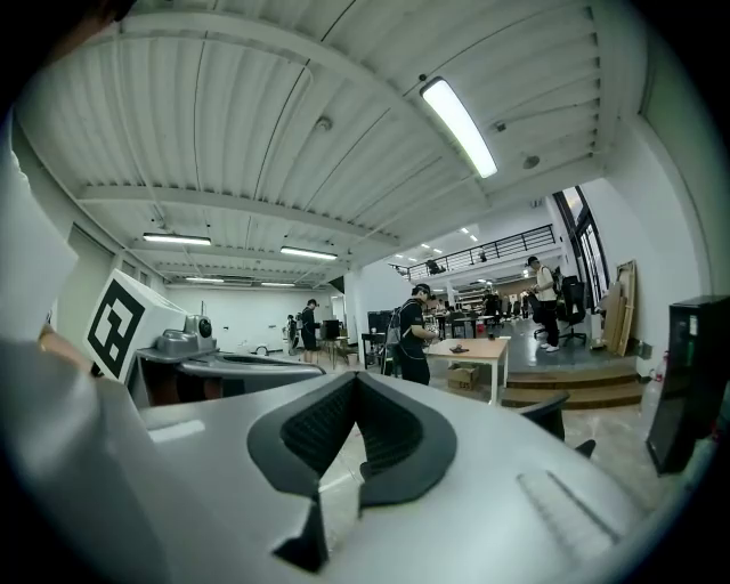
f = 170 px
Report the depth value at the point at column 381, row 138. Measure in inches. 51.6 inches
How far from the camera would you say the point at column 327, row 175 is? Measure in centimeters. 175.2 centimeters
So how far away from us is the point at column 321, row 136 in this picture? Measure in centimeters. 123.0 centimeters
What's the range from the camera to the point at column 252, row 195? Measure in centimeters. 185.5 centimeters
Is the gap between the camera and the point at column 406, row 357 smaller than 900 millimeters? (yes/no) no
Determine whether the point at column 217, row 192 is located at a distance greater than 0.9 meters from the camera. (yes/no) yes
